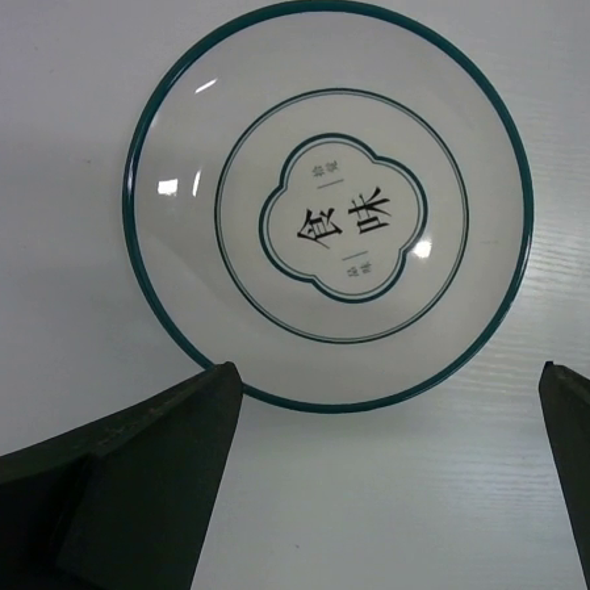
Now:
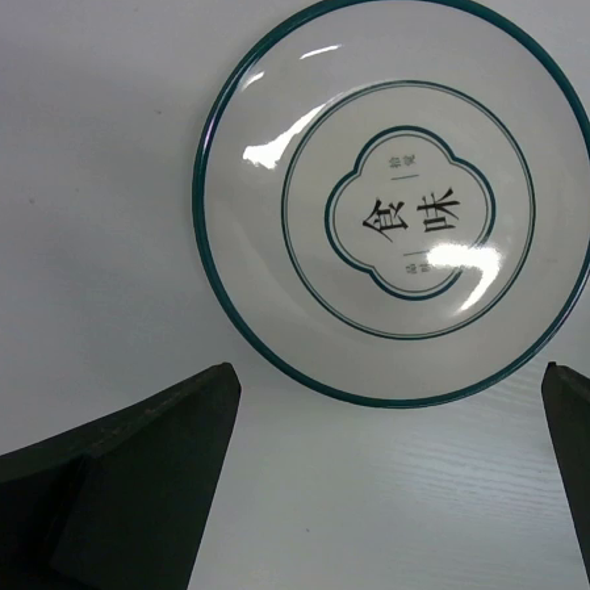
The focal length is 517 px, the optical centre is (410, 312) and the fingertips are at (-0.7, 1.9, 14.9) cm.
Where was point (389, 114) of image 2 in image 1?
[304, 126]
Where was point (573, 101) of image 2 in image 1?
[481, 81]
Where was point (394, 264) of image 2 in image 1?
[335, 270]
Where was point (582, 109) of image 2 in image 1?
[491, 87]
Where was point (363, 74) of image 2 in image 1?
[271, 93]
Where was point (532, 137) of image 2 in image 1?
[450, 123]
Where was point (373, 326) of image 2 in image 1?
[327, 334]
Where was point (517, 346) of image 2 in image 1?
[471, 332]
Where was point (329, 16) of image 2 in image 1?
[225, 43]
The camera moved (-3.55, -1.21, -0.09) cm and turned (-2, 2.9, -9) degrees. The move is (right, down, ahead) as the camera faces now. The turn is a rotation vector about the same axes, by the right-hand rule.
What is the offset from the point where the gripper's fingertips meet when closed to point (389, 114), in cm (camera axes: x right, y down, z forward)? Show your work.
Same point in image 1: (304, 126)
Lens distortion: small
Without the rotation = (304, 126) rotated by (2, -2.9, 9) degrees = (308, 87)
Parallax in x = 308 - 389 = -81 px
Pixels from centre = 308 - 410 = -102 px
Depth = (focal length * move right - pixels from centre * move ahead) / parallax = (517 * (-3.55) - (-102) * (-0.09)) / (-81) = (-1835.35 - 9.18) / (-81) = -1844.53 / (-81) = 22.8 cm
Right of the camera = (x - centre x) * depth / focal length = (389 - 410) * 22.8 / 517 = -0.9 cm
Down from the camera = (y - centre y) * depth / focal length = (114 - 312) * 22.8 / 517 = -8.7 cm
Offset = (right, down, depth) - fingertips = (-0.9, -8.7, 22.8) - (-0.7, 1.9, 14.9) = (-0.2, -10.6, 7.9) cm
Between the fingers? no
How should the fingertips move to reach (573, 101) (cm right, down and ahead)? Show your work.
Same point in image 1: (481, 81)
Lens distortion: small
Without the rotation = (481, 81) rotated by (2, -2.9, 9) degrees = (492, 73)
Parallax in x = 492 - 573 = -81 px
Pixels from centre = 492 - 410 = 82 px
Depth = (focal length * move right - pixels from centre * move ahead) / parallax = (517 * (-3.55) - 82 * (-0.09)) / (-81) = (-1835.35 - (-7.38)) / (-81) = -1827.97 / (-81) = 22.6 cm
Right of the camera = (x - centre x) * depth / focal length = (573 - 410) * 22.6 / 517 = 7.1 cm
Down from the camera = (y - centre y) * depth / focal length = (101 - 312) * 22.6 / 517 = -9.2 cm
Offset = (right, down, depth) - fingertips = (7.1, -9.2, 22.6) - (-0.7, 1.9, 14.9) = (7.8, -11.1, 7.7) cm
Between the fingers? no
